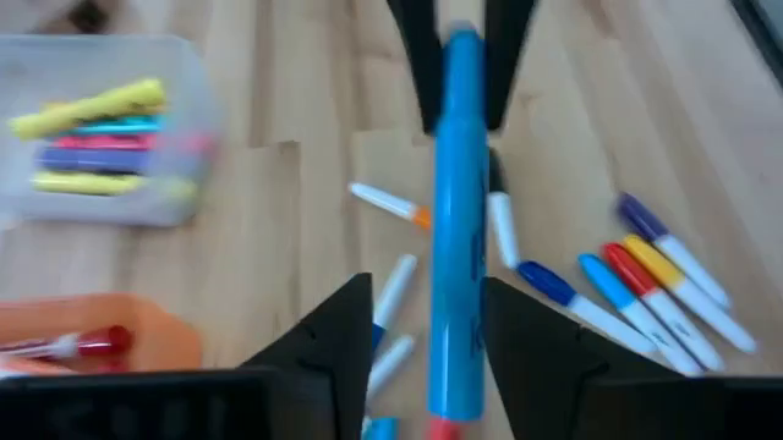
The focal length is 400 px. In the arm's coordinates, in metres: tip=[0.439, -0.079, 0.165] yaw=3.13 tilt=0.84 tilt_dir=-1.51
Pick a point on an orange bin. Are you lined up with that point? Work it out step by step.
Orange bin: at (42, 318)
Going straight down, the gripper lands at: (431, 302)
Gap right in the image: about -0.231 m
Gap up in the image: about 0.025 m, ignoring height (the point only appears below the landing spot because of the viewpoint)
Image right, in the arm's axes = (cos(yaw), sin(yaw)) = (cos(3.13), sin(3.13)) = (-1.000, 0.012)
Image up, in the arm's axes = (-sin(yaw), cos(yaw)) = (-0.012, -1.000)
Move = gap right * image right + gap up * image up = -0.231 * (-1.000, 0.012) + 0.025 * (-0.012, -1.000) = (0.231, -0.028) m
New position = tip + move = (0.439, -0.079) + (0.231, -0.028) = (0.670, -0.107) m
Length of the move = sqrt(0.231^2 + (-0.028)^2) = 0.233 m
Lined up (within 0.02 m)? 0.233 >= 0.02, so no
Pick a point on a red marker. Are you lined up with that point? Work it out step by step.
Red marker: at (638, 279)
Going straight down, the gripper lands at: (431, 302)
Gap right in the image: about 0.126 m
Gap up in the image: about 0.046 m
Image right, in the arm's axes = (cos(yaw), sin(yaw)) = (cos(3.13), sin(3.13)) = (-1.000, 0.012)
Image up, in the arm's axes = (-sin(yaw), cos(yaw)) = (-0.012, -1.000)
Move = gap right * image right + gap up * image up = 0.126 * (-1.000, 0.012) + 0.046 * (-0.012, -1.000) = (-0.127, -0.044) m
New position = tip + move = (0.439, -0.079) + (-0.127, -0.044) = (0.312, -0.123) m
Length of the move = sqrt((-0.127)^2 + (-0.044)^2) = 0.134 m
Lined up (within 0.02 m)? 0.134 >= 0.02, so no
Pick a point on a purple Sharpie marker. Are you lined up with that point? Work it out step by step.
Purple Sharpie marker: at (64, 159)
Going straight down, the gripper lands at: (431, 302)
Gap right in the image: about -0.273 m
Gap up in the image: about 0.149 m
Image right, in the arm's axes = (cos(yaw), sin(yaw)) = (cos(3.13), sin(3.13)) = (-1.000, 0.012)
Image up, in the arm's axes = (-sin(yaw), cos(yaw)) = (-0.012, -1.000)
Move = gap right * image right + gap up * image up = -0.273 * (-1.000, 0.012) + 0.149 * (-0.012, -1.000) = (0.271, -0.152) m
New position = tip + move = (0.439, -0.079) + (0.271, -0.152) = (0.710, -0.231) m
Length of the move = sqrt(0.271^2 + (-0.152)^2) = 0.311 m
Lined up (within 0.02 m)? 0.311 >= 0.02, so no
